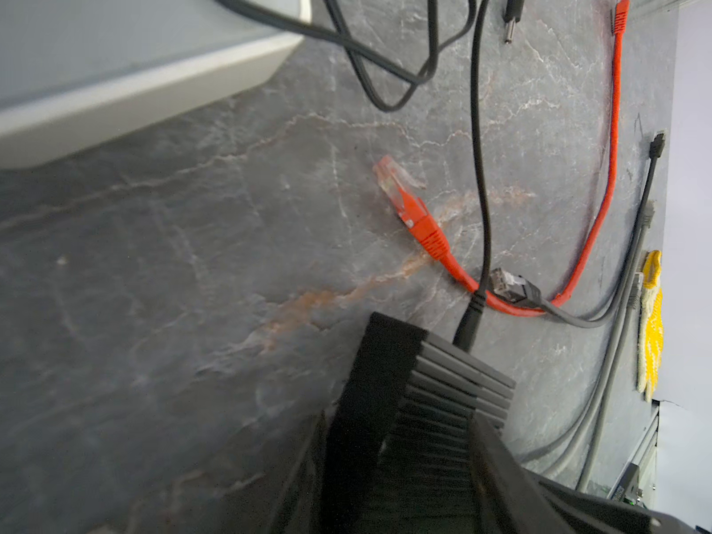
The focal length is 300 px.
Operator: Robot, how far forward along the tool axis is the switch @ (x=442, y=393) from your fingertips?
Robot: 0.2 inches
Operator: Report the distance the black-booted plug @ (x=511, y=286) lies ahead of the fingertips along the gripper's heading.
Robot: 2.9 inches
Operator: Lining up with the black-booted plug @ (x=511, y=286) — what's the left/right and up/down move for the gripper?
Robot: right by 2.6 inches, up by 0.3 inches
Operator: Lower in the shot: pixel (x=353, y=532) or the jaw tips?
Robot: pixel (x=353, y=532)
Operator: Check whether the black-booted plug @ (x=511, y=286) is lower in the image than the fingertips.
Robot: no
